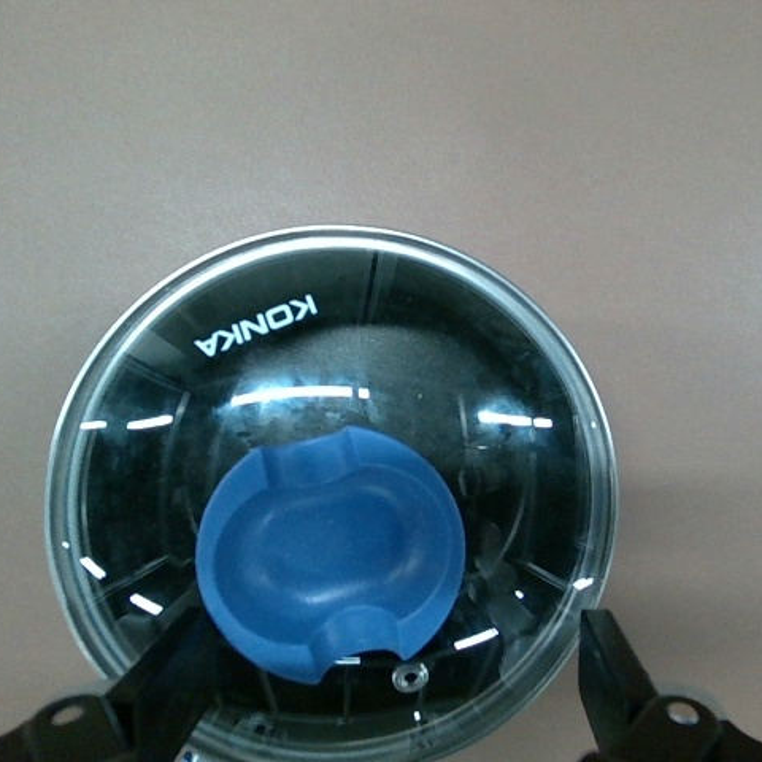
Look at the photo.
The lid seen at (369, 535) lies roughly 29 mm from the fingertips.
